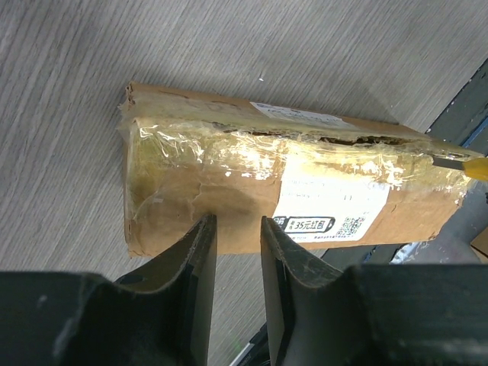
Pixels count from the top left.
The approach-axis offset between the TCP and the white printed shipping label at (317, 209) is 1.6 cm.
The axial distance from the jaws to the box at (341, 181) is 2.6 cm.
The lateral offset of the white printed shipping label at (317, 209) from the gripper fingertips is 4.5 cm right.
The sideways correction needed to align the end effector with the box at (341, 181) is 5.7 cm right.
